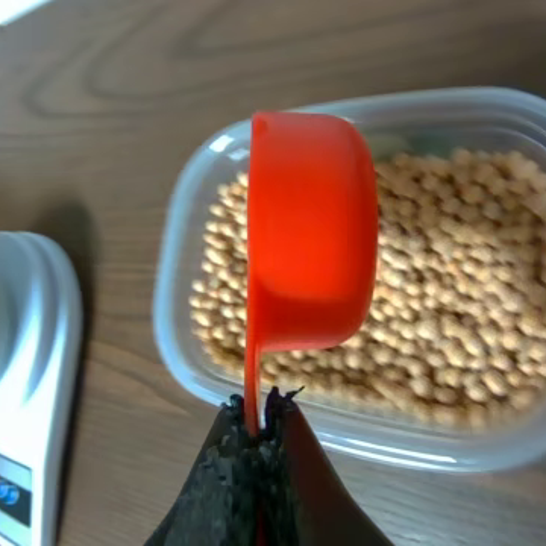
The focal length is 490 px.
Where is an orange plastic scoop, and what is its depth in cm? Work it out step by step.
Pixel: (313, 202)
Edge pixels: (249, 272), (374, 274)
Size in pixels = sqrt((374 - 249)^2 + (274 - 272)^2) = 125 px
Real size ≈ 2.7 cm
Distance = focal length * real size / size in pixels = 490 * 2.7 / 125 = 10.6 cm
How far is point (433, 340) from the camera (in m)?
0.17
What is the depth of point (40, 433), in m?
0.33
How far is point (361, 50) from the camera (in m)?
0.26
